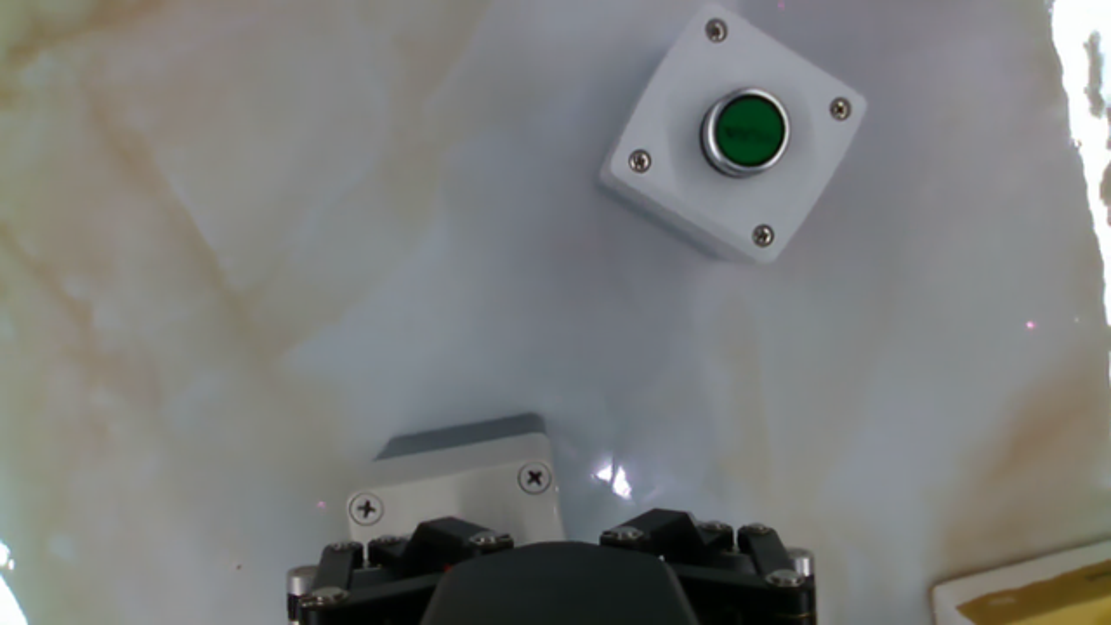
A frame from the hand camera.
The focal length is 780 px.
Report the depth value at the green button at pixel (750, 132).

27.2 cm.

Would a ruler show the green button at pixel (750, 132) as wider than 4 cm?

No.

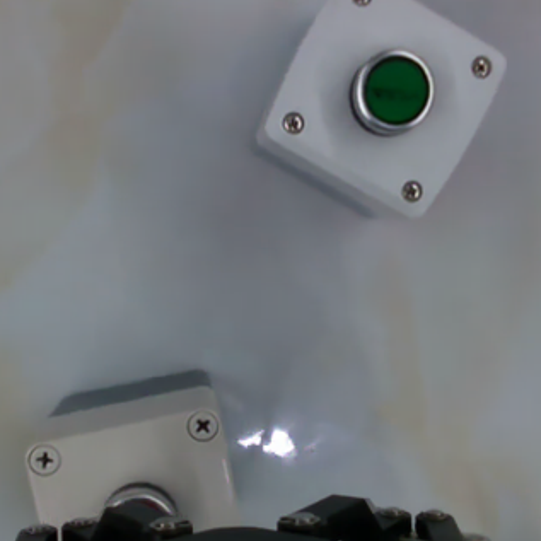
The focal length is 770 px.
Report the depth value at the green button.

28.1 cm.

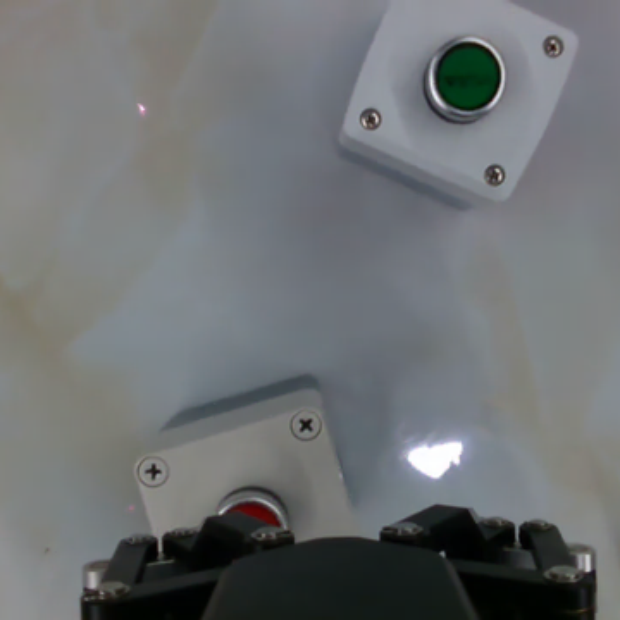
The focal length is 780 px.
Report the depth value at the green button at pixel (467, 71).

28.6 cm.

